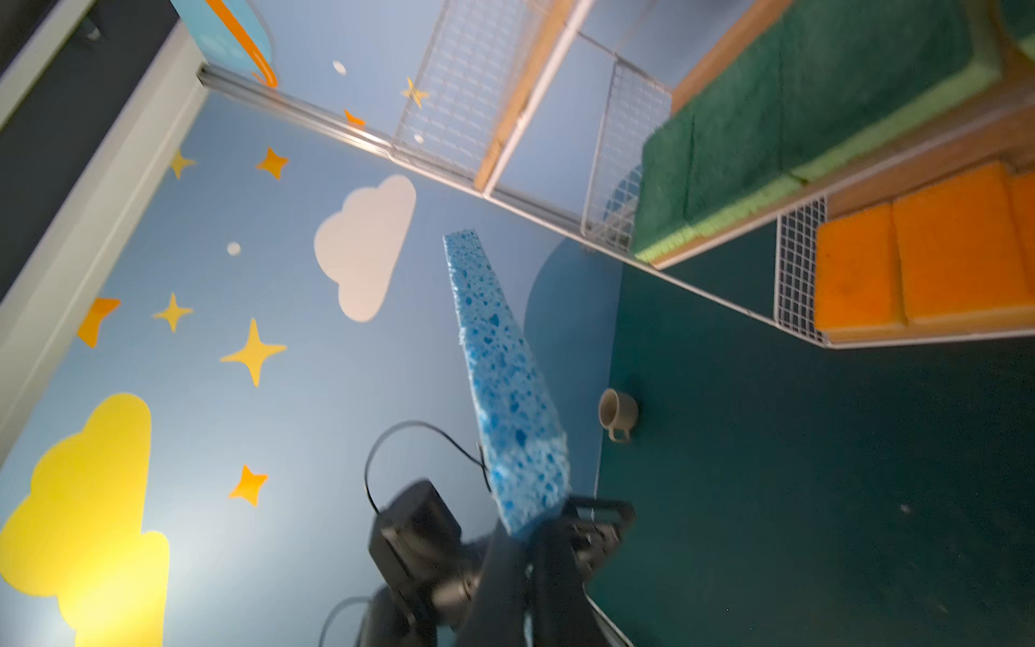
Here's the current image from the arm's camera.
Could you tell me the width of the beige cup in millimetres? No need to be exact.
72 millimeters.

